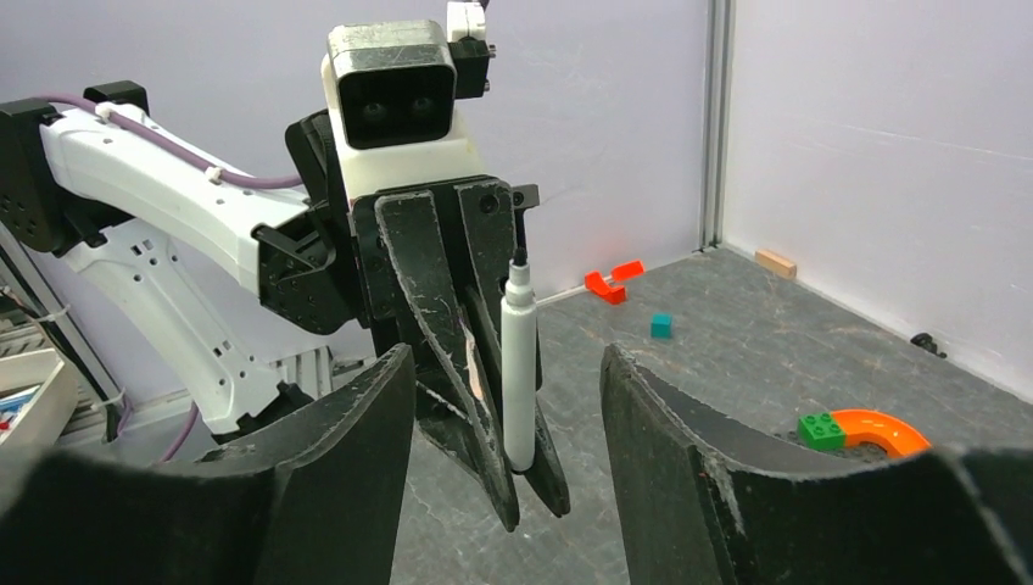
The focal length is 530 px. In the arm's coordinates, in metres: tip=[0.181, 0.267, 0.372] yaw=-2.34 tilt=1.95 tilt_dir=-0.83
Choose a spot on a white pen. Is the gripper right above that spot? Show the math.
White pen: pixel (521, 378)
Spot straight below the gripper: (518, 411)
Gap right in the picture ≈ 0.003 m
Gap up in the picture ≈ -0.005 m, after correcting for the viewing angle (in raw pixels, the point is above the landing spot)
Picture right, in the arm's axes = (cos(yaw), sin(yaw)) = (cos(-2.34), sin(-2.34)) = (-0.696, -0.718)
Picture up, in the arm's axes = (-sin(yaw), cos(yaw)) = (0.718, -0.696)
Move = gap right * picture right + gap up * picture up = 0.003 * (-0.696, -0.718) + (-0.005) * (0.718, -0.696) = (-0.006, 0.001) m
New position = tip + move = (0.181, 0.267) + (-0.006, 0.001) = (0.175, 0.268) m
Length of the move = sqrt((-0.006)^2 + 0.001^2) = 0.006 m
Lined up (within 0.02 m)? 0.006 < 0.02, so yes
